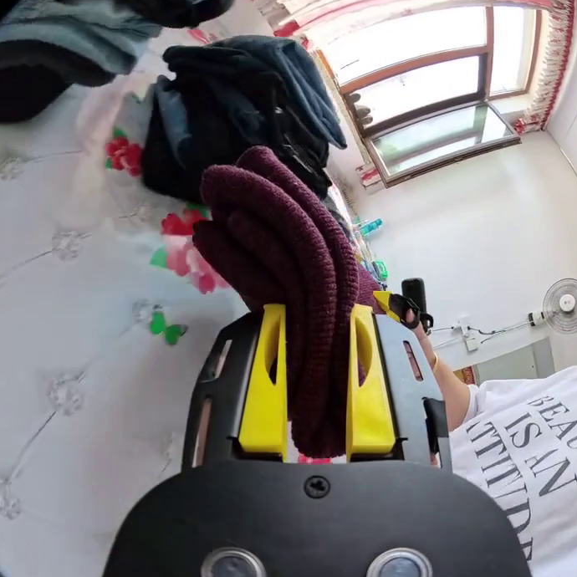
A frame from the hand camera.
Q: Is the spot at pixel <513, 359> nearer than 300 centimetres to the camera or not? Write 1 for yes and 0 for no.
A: 1
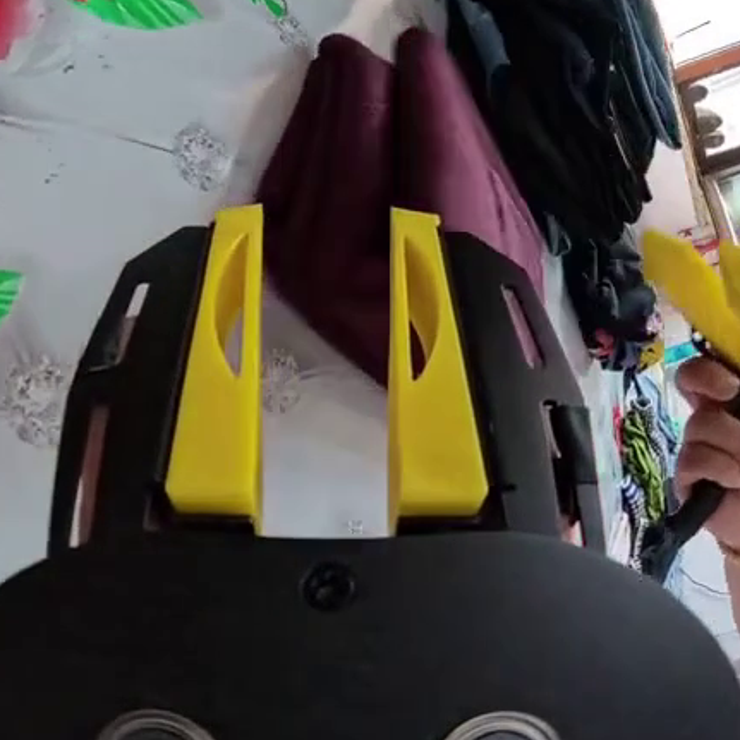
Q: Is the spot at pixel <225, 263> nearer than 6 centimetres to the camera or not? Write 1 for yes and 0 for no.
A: 0
